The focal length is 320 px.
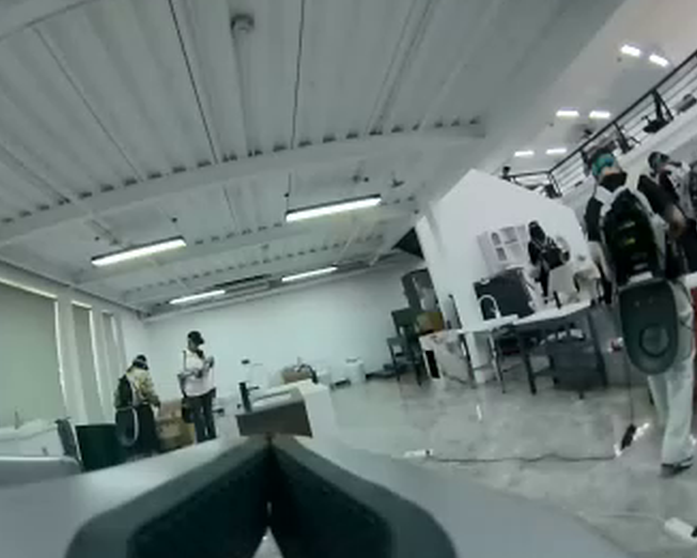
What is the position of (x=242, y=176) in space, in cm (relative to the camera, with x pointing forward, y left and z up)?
(264.3, 90.0, 91.1)

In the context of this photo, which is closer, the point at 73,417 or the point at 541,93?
the point at 541,93

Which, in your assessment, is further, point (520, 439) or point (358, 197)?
point (358, 197)

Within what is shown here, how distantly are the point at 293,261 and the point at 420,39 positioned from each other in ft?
11.583

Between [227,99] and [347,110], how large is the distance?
1023 millimetres

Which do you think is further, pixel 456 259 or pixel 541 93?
pixel 456 259

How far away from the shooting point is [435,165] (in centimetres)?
409.0

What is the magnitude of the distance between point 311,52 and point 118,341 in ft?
15.522

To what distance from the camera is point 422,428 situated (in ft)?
10.142

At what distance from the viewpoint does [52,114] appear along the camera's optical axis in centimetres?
138.4

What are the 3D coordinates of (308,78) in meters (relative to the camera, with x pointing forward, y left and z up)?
(2.079, 0.228, 1.432)

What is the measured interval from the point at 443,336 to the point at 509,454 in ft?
8.451

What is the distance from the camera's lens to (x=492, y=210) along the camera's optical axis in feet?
18.208

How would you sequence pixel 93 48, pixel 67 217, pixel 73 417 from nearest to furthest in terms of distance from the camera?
pixel 93 48
pixel 67 217
pixel 73 417

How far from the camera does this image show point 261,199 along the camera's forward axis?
11.888ft

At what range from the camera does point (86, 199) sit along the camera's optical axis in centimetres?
226.9

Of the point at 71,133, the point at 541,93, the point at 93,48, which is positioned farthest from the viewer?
the point at 541,93

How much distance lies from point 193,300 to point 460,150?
425.3cm

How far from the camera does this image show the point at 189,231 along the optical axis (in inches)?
148.43

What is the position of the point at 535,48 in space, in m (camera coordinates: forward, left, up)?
(2.333, -1.682, 1.913)

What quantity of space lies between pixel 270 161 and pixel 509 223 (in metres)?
4.511

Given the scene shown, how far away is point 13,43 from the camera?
0.862m

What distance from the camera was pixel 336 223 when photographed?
4623mm
